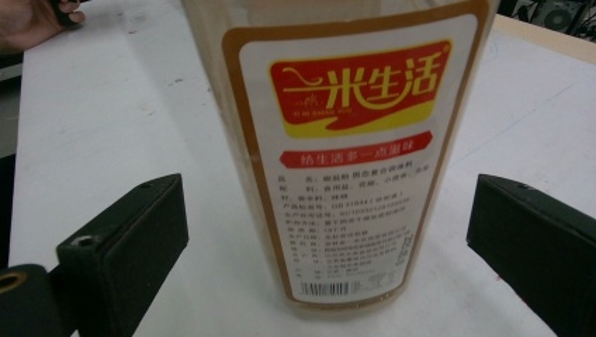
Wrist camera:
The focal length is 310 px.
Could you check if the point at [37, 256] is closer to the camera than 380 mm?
yes
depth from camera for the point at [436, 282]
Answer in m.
roughly 0.168 m
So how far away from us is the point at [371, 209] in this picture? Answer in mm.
roughly 96 mm
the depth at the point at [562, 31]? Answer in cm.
roughly 121.4 cm
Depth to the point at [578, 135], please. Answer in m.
roughly 0.230 m
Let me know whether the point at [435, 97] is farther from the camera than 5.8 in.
no
